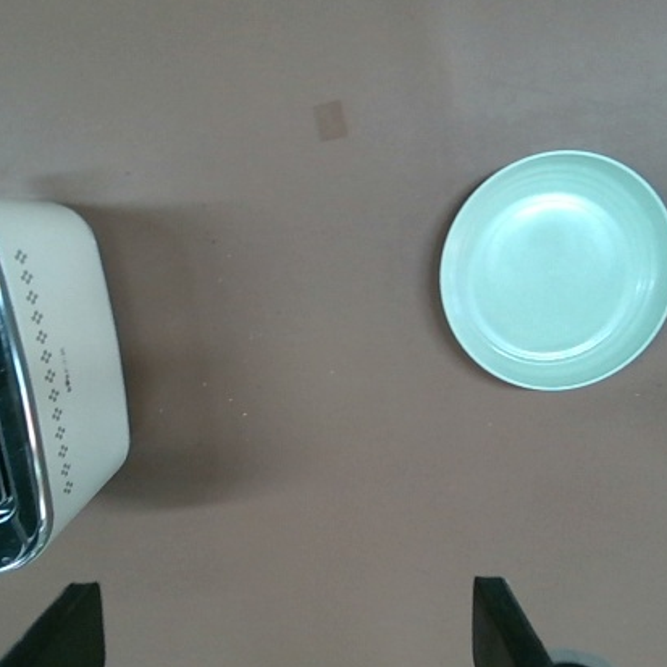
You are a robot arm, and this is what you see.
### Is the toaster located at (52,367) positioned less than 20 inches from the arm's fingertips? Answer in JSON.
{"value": true}

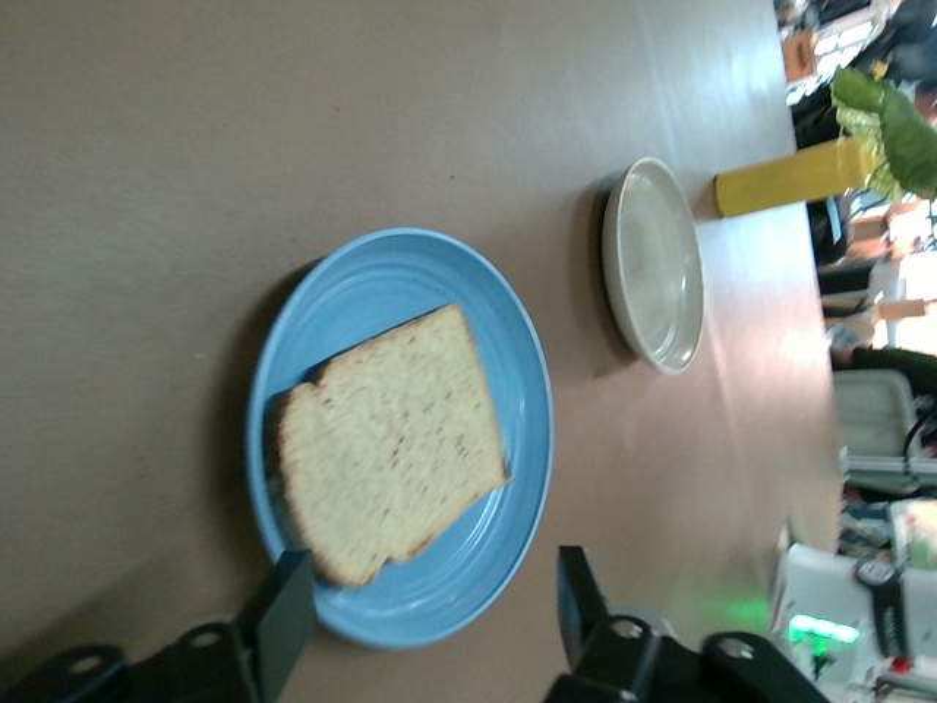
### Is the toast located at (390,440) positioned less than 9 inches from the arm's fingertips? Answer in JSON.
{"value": true}

